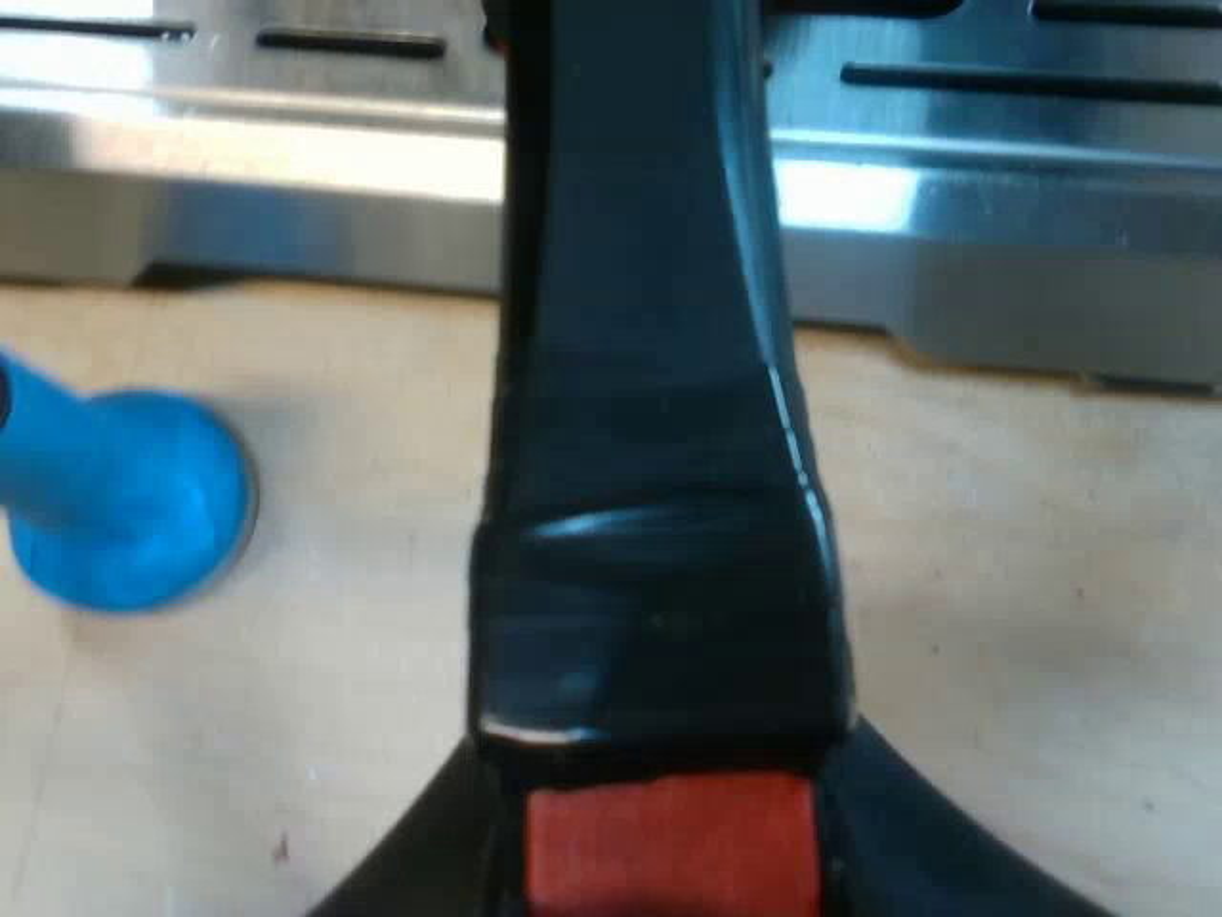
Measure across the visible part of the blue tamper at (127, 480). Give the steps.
Physical size ≈ 4.8 cm
Endpoints: (127, 390), (127, 612)
Size in pixels = 612 − 390 = 222 px
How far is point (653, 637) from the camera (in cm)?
7.7
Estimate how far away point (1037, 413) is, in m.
0.252
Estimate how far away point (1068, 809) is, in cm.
22.8
